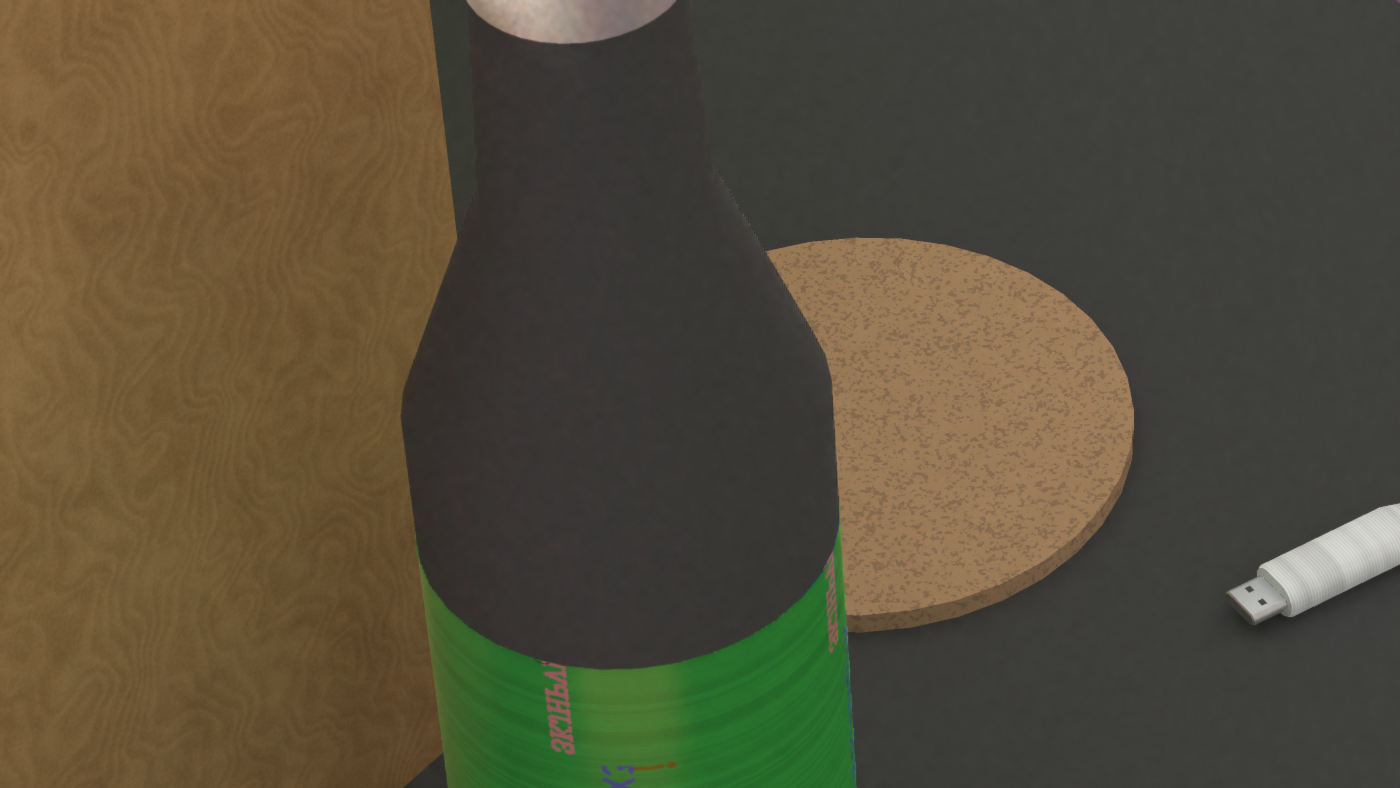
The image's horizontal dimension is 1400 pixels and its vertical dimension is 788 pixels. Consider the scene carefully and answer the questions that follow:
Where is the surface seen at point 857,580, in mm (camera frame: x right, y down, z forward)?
(26, 31, 955)

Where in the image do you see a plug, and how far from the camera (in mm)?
(1321, 567), 947 mm

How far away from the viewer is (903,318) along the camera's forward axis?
39.45 inches

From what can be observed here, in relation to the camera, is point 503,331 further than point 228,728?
No

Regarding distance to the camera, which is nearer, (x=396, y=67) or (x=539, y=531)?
(x=539, y=531)

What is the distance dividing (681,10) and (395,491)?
0.566 ft

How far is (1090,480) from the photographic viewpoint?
3.180 ft

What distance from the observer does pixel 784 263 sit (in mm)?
1014

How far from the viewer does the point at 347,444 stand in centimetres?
87.8

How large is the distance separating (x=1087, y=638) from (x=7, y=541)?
0.209m

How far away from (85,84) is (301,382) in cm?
8.6

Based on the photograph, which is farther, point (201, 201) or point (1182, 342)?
point (1182, 342)

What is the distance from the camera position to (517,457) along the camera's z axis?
770 mm

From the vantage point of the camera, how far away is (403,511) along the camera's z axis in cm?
89.8

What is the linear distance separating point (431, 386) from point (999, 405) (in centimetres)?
22.2

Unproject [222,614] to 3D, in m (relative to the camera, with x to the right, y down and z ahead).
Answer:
(-0.073, 0.033, 0.870)

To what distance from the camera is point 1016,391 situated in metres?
0.987

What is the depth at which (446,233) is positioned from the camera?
87.6 cm
